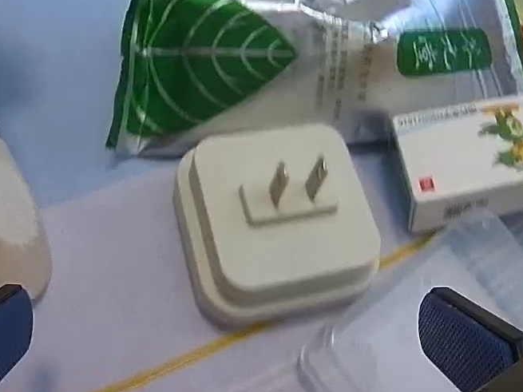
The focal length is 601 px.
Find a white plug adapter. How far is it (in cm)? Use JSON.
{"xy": [277, 228], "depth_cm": 18.6}
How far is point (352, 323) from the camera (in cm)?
20.2
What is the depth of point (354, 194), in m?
0.197
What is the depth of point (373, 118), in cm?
22.6
